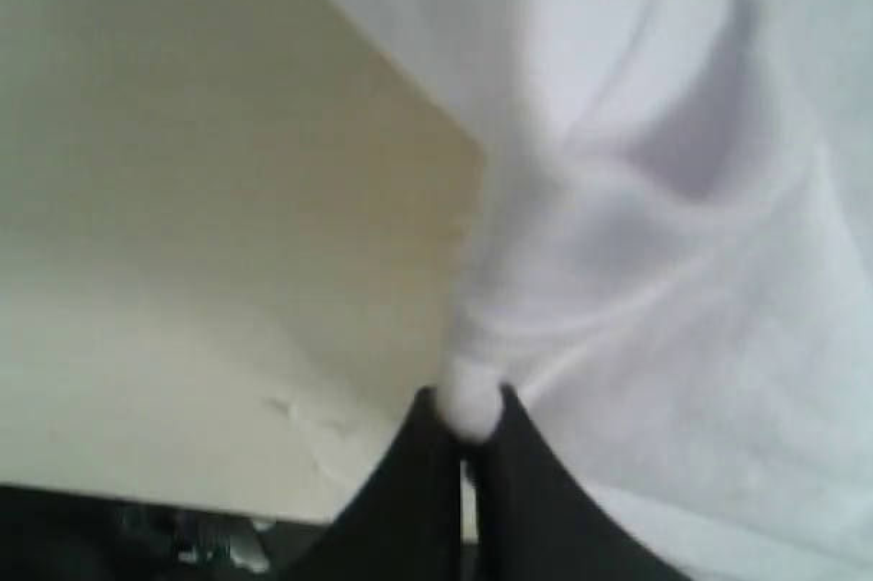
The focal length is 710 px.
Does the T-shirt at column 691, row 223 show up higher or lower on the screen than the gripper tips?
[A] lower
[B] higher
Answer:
B
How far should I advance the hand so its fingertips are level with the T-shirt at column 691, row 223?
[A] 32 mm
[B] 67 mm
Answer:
A
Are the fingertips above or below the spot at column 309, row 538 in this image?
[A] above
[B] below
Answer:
A
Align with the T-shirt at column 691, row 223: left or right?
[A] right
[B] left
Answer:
A
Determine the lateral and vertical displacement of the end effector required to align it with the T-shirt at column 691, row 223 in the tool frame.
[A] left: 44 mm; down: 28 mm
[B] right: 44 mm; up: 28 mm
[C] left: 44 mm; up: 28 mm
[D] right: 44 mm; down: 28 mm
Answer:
B
